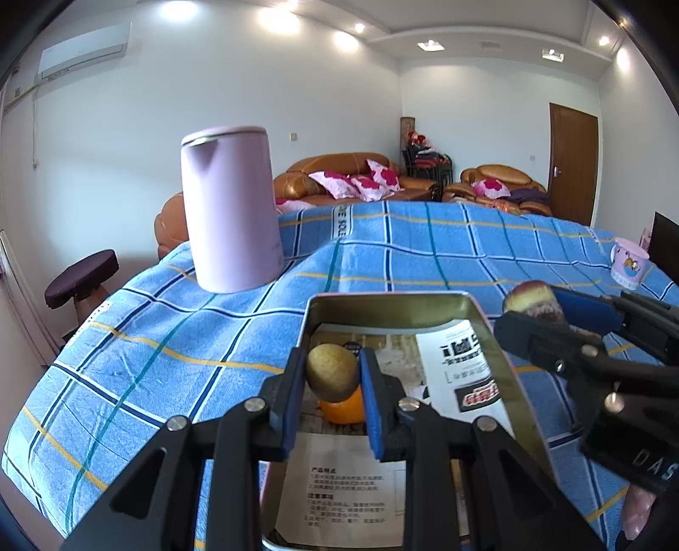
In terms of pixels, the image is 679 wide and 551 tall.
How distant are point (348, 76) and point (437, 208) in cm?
344.4

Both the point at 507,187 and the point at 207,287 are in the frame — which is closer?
the point at 207,287

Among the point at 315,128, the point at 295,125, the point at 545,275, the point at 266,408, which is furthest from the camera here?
the point at 315,128

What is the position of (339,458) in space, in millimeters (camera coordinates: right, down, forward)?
(5, 108, 140)

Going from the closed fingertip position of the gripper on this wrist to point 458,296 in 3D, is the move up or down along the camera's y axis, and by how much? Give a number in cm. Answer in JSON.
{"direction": "up", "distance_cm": 2.9}

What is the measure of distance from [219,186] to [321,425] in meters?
0.27

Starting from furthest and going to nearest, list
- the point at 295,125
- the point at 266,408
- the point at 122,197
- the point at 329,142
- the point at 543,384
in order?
the point at 329,142 > the point at 295,125 > the point at 122,197 > the point at 543,384 > the point at 266,408

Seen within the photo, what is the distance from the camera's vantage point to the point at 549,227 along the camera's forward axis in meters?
0.39

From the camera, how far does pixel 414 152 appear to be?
3.46 m

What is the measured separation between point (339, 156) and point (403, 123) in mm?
2078

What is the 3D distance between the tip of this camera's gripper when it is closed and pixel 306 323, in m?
0.07

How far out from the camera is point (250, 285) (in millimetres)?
333

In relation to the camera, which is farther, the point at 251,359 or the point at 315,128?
the point at 315,128

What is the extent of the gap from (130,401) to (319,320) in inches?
7.73

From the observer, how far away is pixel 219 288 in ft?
1.07

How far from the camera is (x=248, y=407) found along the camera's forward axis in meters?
0.07

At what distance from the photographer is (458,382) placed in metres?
0.18

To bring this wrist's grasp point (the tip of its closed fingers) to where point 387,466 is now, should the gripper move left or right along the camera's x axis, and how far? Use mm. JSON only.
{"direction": "right", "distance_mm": 35}

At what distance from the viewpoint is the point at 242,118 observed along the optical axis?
1888 mm

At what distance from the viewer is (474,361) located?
7.47 inches

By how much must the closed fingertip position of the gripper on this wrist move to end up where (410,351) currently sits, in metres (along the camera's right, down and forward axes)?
(0.070, 0.020, 0.090)

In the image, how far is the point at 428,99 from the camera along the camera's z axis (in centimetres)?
327.9

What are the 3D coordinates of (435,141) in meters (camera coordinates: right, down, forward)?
(1.726, -2.480, 3.578)

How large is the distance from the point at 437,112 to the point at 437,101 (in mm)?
218

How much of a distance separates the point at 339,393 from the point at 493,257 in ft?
1.26

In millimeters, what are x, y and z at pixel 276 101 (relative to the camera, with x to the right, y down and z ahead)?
(-561, -1894, 2059)

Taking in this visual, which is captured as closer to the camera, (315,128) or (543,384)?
(543,384)
